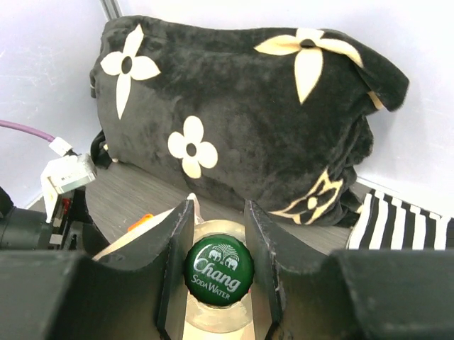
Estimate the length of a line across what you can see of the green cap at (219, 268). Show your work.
Real size ≈ 2.5 cm
Opposite edges: (219, 234), (219, 306)
Size in pixels = 306 − 234 = 72 px
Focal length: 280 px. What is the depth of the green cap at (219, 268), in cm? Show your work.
Distance = focal length × real size / size in pixels = 280 × 2.5 / 72 = 9.7 cm
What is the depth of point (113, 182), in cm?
71.9
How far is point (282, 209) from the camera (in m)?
0.520
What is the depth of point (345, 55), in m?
0.400
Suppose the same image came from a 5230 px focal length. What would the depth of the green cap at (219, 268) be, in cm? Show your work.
Distance = focal length × real size / size in pixels = 5230 × 2.5 / 72 = 181.6 cm
